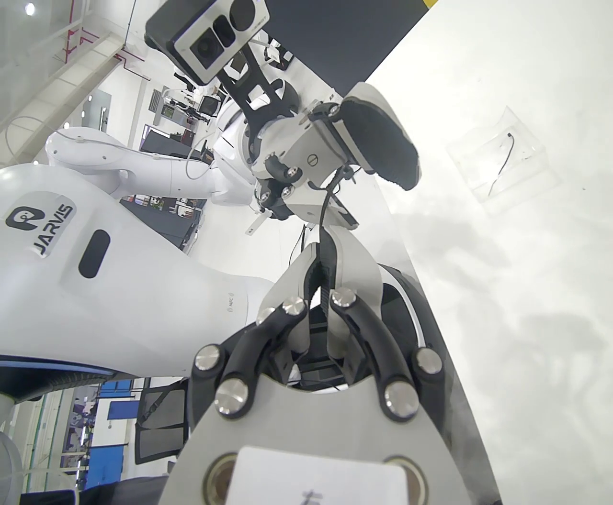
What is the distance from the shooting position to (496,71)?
0.36 meters

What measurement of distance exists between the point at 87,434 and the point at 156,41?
6.17m

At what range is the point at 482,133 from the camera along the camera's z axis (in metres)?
0.35

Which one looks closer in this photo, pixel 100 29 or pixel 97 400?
pixel 97 400

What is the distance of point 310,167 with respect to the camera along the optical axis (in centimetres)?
17.1

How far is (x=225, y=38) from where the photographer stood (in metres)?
0.13

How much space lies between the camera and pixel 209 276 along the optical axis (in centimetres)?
45.3

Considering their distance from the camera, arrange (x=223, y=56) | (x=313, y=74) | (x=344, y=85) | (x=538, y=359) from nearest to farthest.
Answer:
(x=223, y=56) → (x=538, y=359) → (x=344, y=85) → (x=313, y=74)

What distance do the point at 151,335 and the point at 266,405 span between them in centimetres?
37.0

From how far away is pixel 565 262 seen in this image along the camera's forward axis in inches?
9.68

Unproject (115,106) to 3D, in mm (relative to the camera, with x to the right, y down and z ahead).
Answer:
(-4766, -3192, 5043)

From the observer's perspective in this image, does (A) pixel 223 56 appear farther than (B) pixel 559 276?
No

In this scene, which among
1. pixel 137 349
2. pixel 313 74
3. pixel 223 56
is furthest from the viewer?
pixel 313 74

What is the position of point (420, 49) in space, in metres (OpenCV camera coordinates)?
(0.233, -0.430, 0.503)

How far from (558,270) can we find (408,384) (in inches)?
12.24

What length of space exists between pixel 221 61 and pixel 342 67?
1764 mm

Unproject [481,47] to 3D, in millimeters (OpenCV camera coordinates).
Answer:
(293, -345, 390)

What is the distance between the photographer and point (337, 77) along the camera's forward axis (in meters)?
1.57

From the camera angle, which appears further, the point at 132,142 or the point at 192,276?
the point at 132,142

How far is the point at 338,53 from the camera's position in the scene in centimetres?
146.2

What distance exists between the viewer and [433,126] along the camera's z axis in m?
0.42

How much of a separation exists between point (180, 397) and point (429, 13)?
237.0 centimetres

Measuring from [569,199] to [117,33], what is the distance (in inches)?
335.29
